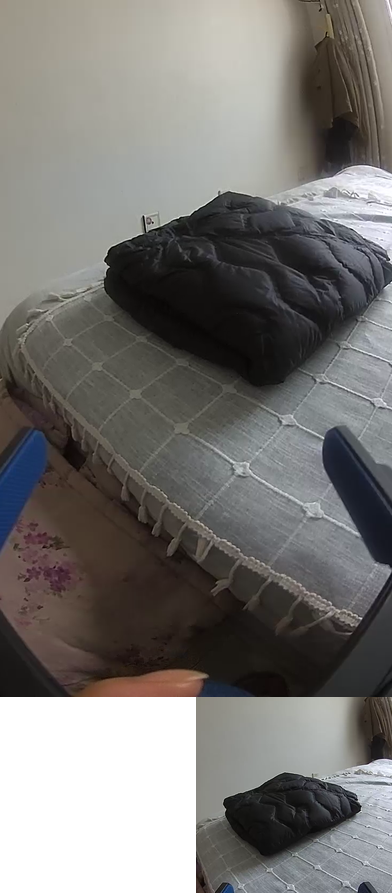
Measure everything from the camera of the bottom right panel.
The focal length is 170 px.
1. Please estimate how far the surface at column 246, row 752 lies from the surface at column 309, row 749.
0.68 metres
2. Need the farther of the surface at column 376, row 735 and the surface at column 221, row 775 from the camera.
the surface at column 376, row 735
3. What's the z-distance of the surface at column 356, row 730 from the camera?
2.11 metres
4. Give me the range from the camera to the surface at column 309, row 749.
1.70 metres
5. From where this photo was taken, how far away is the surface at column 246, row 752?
1.30 metres
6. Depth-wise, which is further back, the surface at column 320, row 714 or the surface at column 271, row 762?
the surface at column 320, row 714
